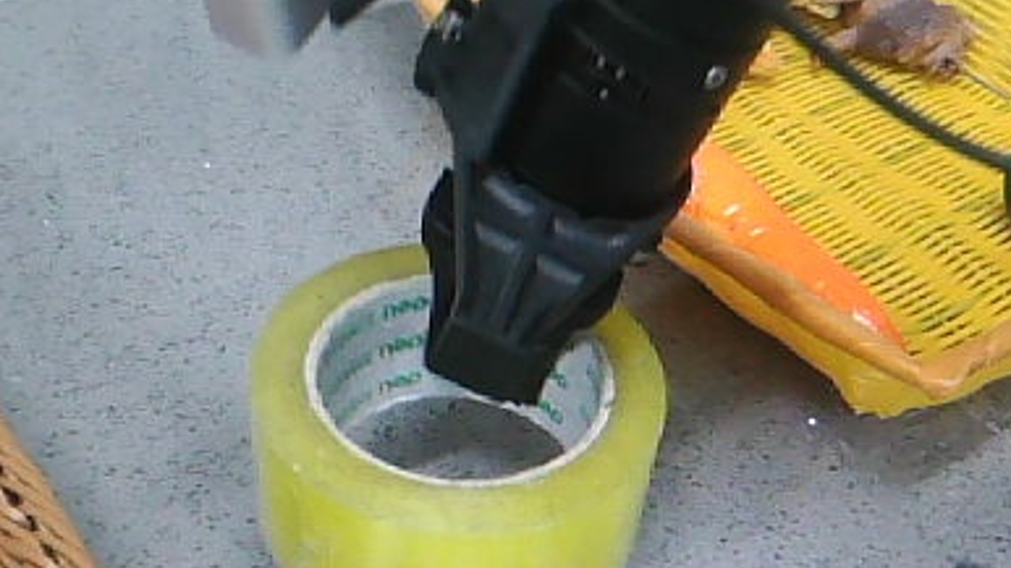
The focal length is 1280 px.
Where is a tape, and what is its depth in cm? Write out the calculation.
Position in the image: (394, 530)
Opposite edges: (253, 406), (642, 503)
Apparent size = sqrt((642 - 253)^2 + (503 - 406)^2) = 401 px
True size ≈ 10.5 cm
Distance = focal length * true size / apparent size = 1280 * 10.5 / 401 = 33.5 cm
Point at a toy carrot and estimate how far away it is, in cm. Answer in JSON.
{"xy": [726, 197], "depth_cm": 48.8}
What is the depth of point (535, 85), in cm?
29.2
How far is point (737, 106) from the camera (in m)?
0.603
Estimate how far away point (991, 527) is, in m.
0.427
